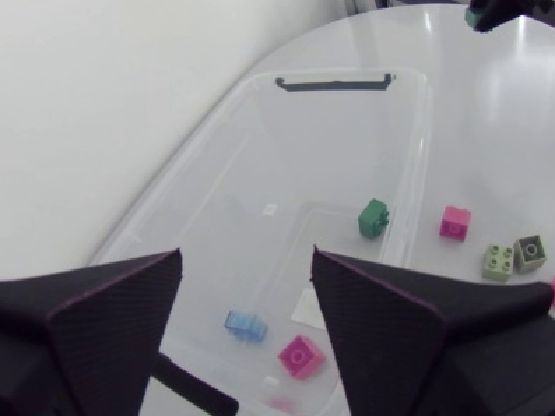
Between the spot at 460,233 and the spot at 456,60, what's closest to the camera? the spot at 460,233
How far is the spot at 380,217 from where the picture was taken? 336 mm
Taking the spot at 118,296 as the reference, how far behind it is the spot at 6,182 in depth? 271 mm
